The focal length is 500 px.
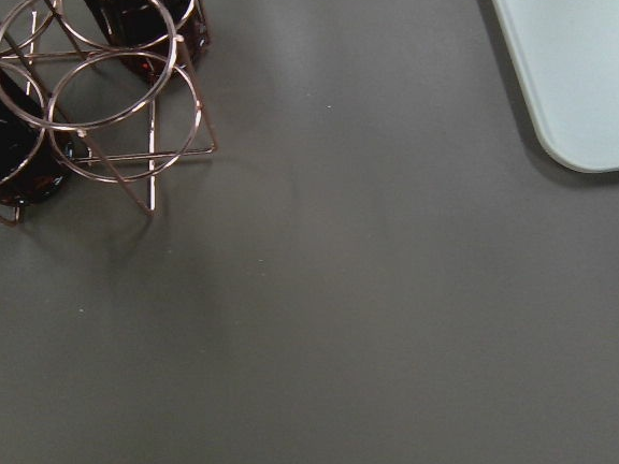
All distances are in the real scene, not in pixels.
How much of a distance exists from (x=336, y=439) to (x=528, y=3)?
0.351m

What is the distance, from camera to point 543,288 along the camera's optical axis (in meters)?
0.322

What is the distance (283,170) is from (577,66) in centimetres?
23.4

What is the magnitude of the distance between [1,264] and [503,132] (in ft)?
1.148

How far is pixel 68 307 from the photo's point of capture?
31.2 cm

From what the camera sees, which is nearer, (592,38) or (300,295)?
(300,295)

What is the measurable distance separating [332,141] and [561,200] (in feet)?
0.530

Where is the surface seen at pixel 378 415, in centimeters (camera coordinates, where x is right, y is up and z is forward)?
(4.1, -10.8, 29.6)

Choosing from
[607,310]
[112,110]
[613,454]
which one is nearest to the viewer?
[613,454]

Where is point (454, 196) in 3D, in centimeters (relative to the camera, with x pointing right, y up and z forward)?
(9.8, 2.5, 34.0)

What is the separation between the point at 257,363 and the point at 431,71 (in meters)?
0.244

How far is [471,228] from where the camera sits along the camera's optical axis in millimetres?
333

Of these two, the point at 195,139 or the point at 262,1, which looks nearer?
the point at 195,139

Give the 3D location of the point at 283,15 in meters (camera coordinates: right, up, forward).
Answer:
(-0.020, 0.167, 0.385)

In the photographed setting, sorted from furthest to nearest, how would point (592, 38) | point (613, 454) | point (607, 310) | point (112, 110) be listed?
point (592, 38) → point (112, 110) → point (607, 310) → point (613, 454)

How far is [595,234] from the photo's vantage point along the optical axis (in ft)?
1.094

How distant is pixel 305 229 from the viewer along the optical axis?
33.1cm

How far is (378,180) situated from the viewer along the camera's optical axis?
343mm

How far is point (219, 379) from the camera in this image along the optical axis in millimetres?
301

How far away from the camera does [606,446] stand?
0.293m

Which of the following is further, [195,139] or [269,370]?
[195,139]

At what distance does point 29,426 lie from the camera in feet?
0.955
